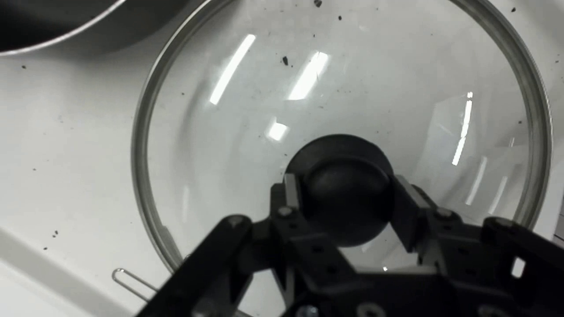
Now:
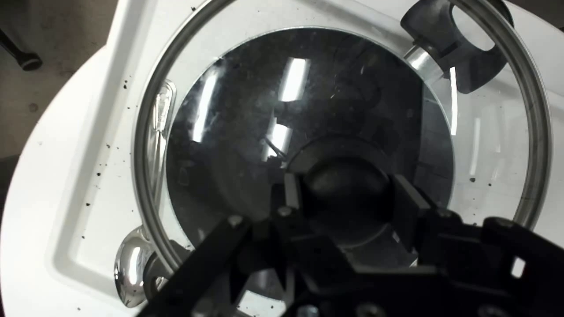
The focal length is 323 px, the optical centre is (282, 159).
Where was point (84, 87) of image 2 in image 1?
out of view
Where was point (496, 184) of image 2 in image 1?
[350, 19]
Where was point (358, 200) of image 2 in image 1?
moved
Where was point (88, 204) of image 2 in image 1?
out of view
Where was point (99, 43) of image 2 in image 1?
out of view
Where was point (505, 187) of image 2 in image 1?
[360, 28]
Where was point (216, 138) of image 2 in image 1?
out of view
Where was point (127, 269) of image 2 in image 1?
out of view
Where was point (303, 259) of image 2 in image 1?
on the gripper
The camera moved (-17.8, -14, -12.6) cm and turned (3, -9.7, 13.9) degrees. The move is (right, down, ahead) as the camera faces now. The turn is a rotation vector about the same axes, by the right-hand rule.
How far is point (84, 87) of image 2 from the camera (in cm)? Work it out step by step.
Same point in image 1: out of view, so can't triangulate
Depth ≈ 40.5 cm
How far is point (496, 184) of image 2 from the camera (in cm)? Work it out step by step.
Same point in image 1: (350, 19)
Lens distortion: small
Without the rotation = (350, 19) rotated by (-3, 9.7, -13.9) degrees = (372, 14)
Shift in y = 14 - 184 = -170 px
Pixels from centre = 14 - 159 = -145 px
Depth = (focal length × move down - pixels from centre × move ahead) / shift = (323 × (-14) - (-145) × (-12.6)) / (-170) = (-4522 - 1827) / (-170) = -6349 / (-170) = 37.3 cm
